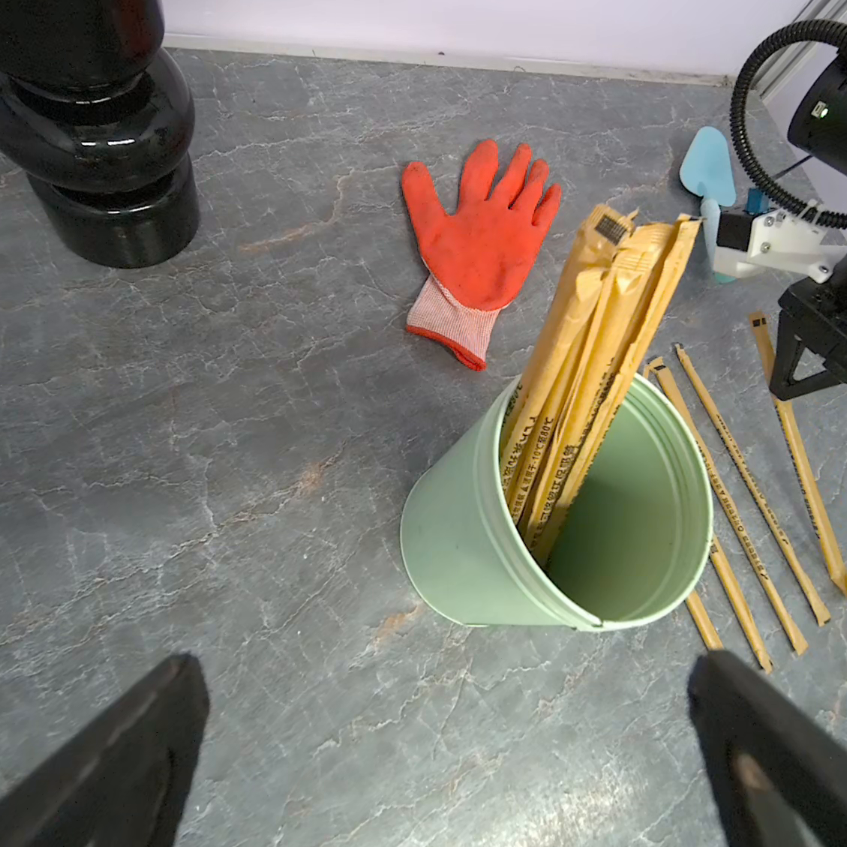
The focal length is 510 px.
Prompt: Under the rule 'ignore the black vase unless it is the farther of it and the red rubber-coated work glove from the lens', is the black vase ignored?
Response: Yes.

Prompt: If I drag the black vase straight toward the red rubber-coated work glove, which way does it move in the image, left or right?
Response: Right.

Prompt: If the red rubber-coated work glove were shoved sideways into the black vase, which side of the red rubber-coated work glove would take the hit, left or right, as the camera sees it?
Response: Left.

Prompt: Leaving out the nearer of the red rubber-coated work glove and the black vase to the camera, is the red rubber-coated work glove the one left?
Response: Yes.

